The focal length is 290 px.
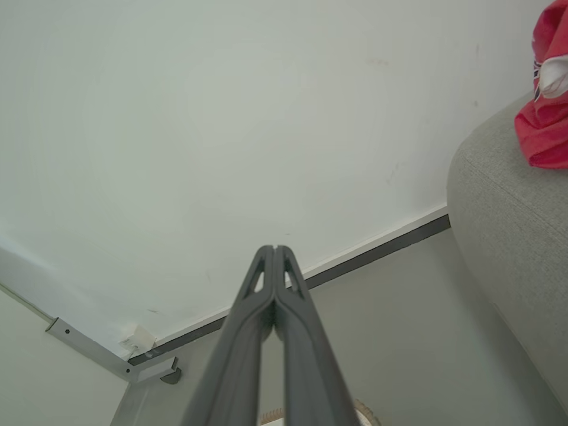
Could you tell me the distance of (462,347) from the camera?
49.9 centimetres

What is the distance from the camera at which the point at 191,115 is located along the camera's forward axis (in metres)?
0.610

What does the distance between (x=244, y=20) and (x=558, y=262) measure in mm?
563

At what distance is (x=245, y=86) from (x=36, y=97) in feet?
1.467

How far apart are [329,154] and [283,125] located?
11.9cm

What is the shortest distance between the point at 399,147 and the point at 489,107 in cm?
18.1

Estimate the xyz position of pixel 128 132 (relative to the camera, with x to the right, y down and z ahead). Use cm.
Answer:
(-34.1, -17.6, 63.3)

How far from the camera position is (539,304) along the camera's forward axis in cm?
24.2

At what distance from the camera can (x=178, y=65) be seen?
565 millimetres

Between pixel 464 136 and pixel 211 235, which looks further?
pixel 211 235

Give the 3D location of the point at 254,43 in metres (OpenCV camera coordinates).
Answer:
(-0.055, -0.307, 0.543)

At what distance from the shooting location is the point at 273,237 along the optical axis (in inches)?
29.74

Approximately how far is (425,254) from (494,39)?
44.7cm

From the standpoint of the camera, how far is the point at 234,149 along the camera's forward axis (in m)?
0.645

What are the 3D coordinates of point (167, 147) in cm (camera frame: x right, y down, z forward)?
(-25.9, -14.6, 64.6)

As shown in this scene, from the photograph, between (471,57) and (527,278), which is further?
(471,57)

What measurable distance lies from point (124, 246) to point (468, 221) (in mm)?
807

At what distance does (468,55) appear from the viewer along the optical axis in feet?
1.761

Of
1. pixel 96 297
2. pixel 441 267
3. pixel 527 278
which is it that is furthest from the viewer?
pixel 96 297

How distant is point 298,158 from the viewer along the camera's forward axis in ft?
2.124

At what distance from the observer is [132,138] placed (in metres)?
0.639

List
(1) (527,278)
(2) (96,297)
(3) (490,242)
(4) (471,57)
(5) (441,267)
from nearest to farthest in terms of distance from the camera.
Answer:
(1) (527,278)
(3) (490,242)
(4) (471,57)
(5) (441,267)
(2) (96,297)

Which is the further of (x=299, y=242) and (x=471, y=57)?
(x=299, y=242)
